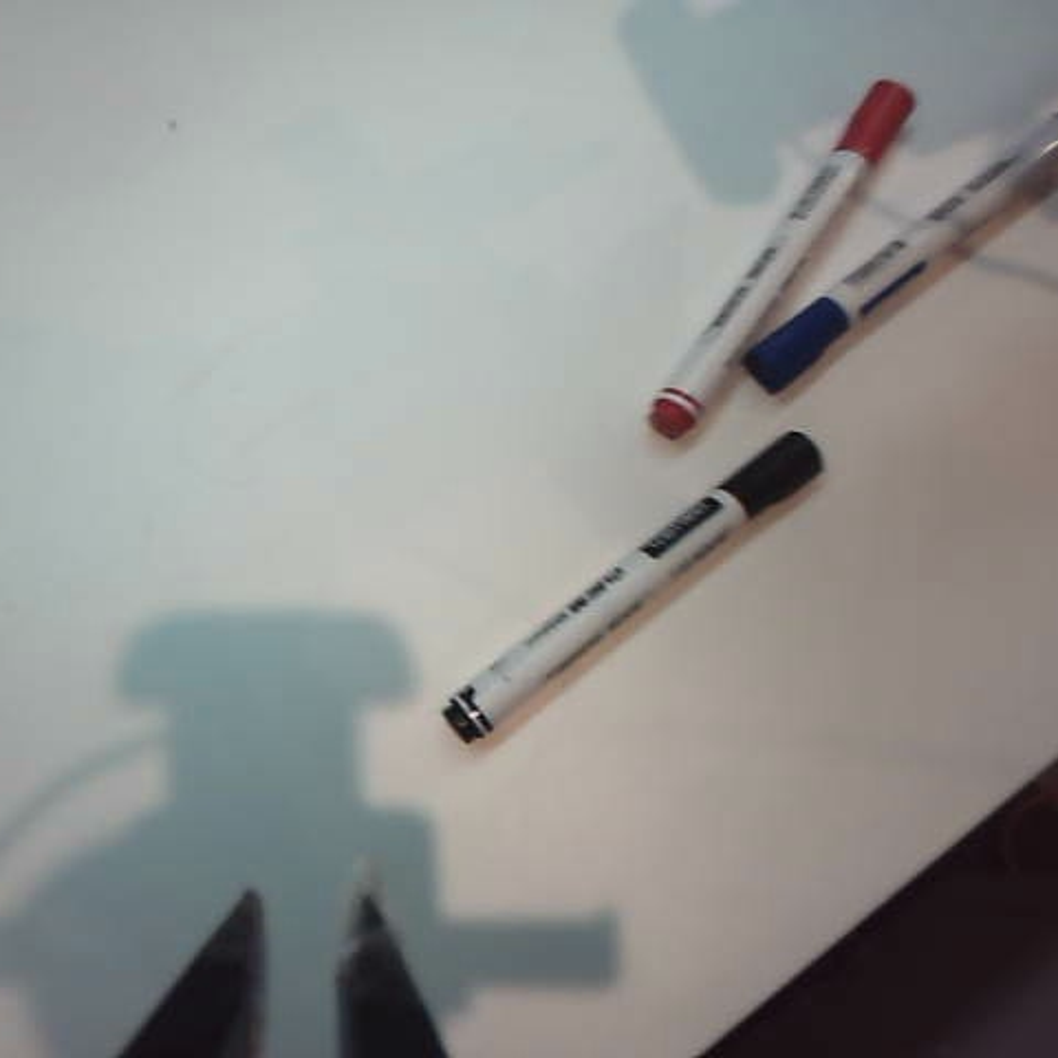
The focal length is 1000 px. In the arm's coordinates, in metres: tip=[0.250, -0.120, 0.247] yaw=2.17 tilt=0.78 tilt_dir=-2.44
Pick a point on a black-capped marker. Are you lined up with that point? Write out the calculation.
Black-capped marker: pixel (787, 463)
Spot straight below the gripper: (436, 851)
Error right in the image ≈ 0.108 m
Error up in the image ≈ 0.120 m
Image right, in the arm's axes = (cos(yaw), sin(yaw)) = (cos(2.17), sin(2.17)) = (-0.564, 0.826)
Image up, in the arm's axes = (-sin(yaw), cos(yaw)) = (-0.826, -0.564)
Move = error right × image right + error up × image up = 0.108 × (-0.564, 0.826) + 0.120 × (-0.826, -0.564) = (-0.160, 0.022) m
Target = tip + move = (0.250, -0.120) + (-0.160, 0.022) = (0.090, -0.098) m
Length of the move = √((-0.160)² + 0.022²) = 0.162 m
Lined up (within 0.02 m)? 0.162 ≥ 0.02, so no
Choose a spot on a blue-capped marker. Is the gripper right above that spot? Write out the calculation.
Blue-capped marker: pixel (787, 353)
Spot straight below the gripper: (436, 851)
Error right in the image ≈ 0.110 m
Error up in the image ≈ 0.156 m
Image right, in the arm's axes = (cos(yaw), sin(yaw)) = (cos(2.17), sin(2.17)) = (-0.564, 0.826)
Image up, in the arm's axes = (-sin(yaw), cos(yaw)) = (-0.826, -0.564)
Move = error right × image right + error up × image up = 0.110 × (-0.564, 0.826) + 0.156 × (-0.826, -0.564) = (-0.191, 0.003) m
Target = tip + move = (0.250, -0.120) + (-0.191, 0.003) = (0.059, -0.117) m
Length of the move = √((-0.191)² + 0.003²) = 0.191 m
Lined up (within 0.02 m)? 0.191 ≥ 0.02, so no
